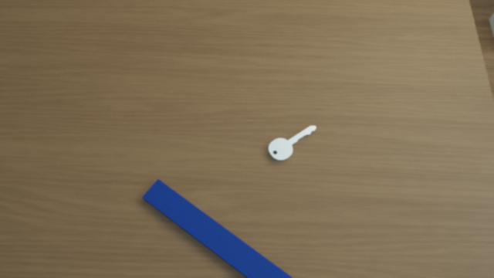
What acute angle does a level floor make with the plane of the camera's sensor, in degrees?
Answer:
26
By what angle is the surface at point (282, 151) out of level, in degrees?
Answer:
0
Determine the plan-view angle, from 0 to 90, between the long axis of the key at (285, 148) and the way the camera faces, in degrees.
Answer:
55
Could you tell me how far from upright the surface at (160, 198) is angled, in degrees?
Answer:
90
